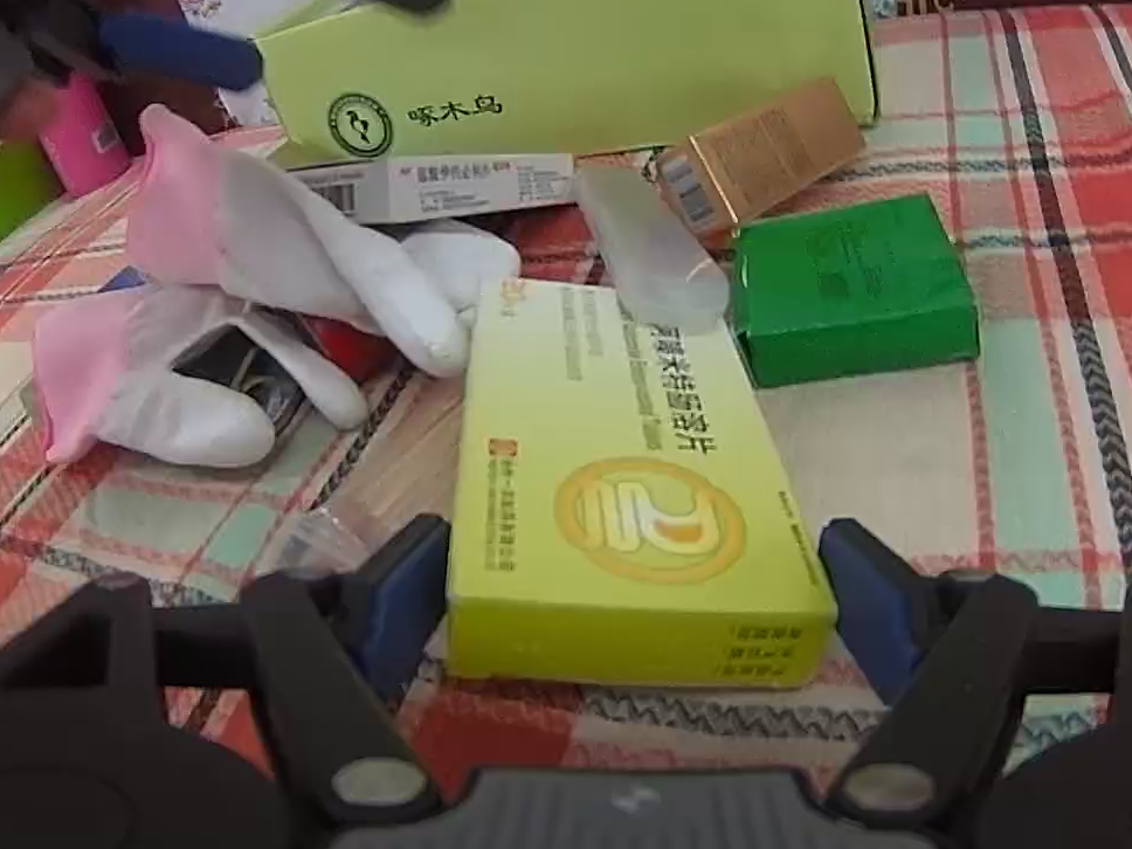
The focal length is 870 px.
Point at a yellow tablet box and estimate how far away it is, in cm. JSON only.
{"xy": [627, 516], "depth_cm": 13.0}
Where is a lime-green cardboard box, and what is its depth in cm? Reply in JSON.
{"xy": [640, 14], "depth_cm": 32.6}
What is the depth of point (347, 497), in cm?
23.0
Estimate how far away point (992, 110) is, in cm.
32.9
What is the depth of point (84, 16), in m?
0.191
